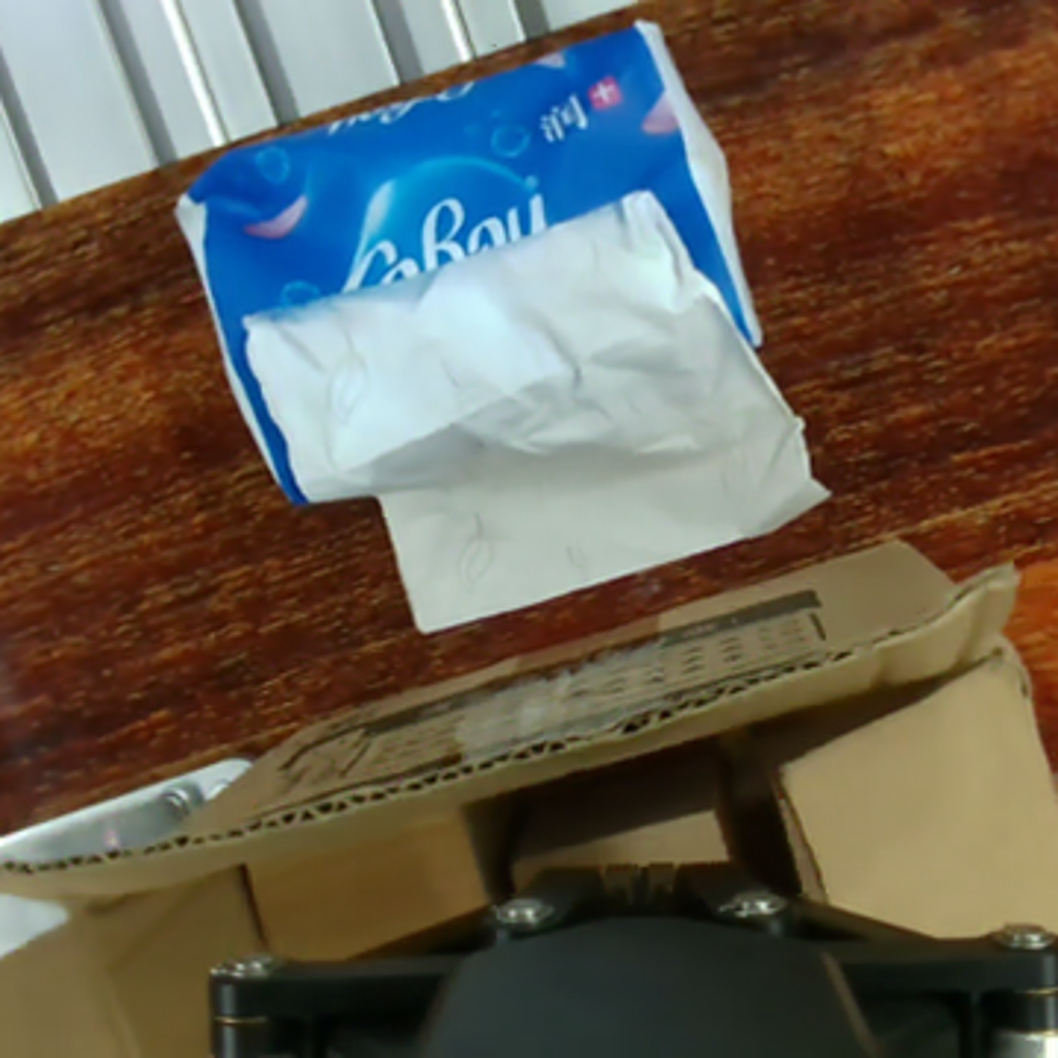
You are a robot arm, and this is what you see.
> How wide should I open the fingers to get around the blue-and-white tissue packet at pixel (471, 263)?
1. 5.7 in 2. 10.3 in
1.
